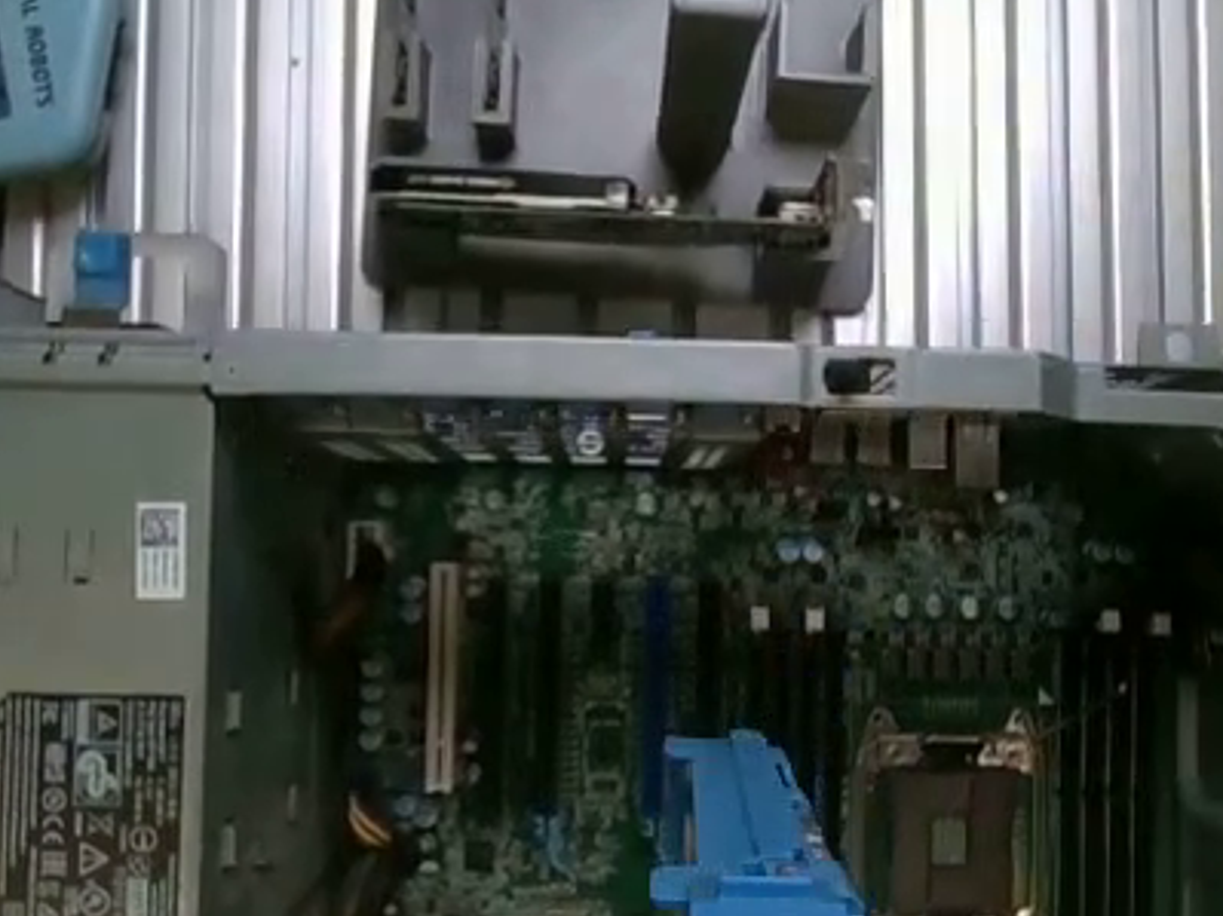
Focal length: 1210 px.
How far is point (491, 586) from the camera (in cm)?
46.5
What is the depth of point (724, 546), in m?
0.475
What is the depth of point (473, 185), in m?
0.415
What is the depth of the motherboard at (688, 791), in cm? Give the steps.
True span ≈ 31.6 cm
Opposite edges: (350, 787), (1165, 799)
Span in pixels = √((1165 - 350)² + (799 - 787)²) = 815 px
Depth = focal length · true span / span in pixels = 1210 · 31.6 / 815 = 46.9 cm
